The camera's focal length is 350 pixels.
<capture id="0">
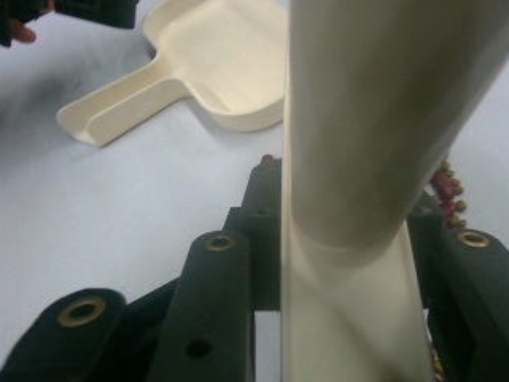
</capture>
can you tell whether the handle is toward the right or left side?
Left.

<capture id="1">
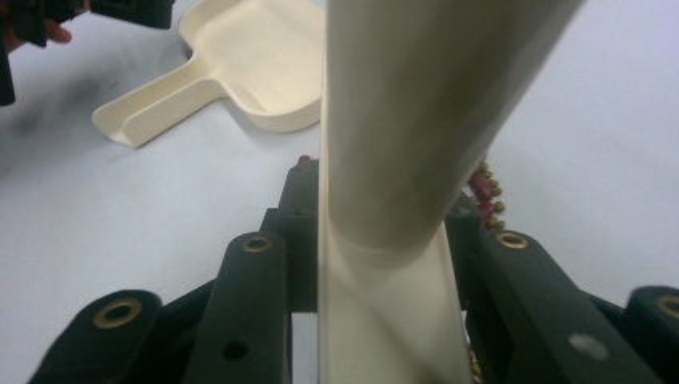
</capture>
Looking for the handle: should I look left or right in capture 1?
Left.

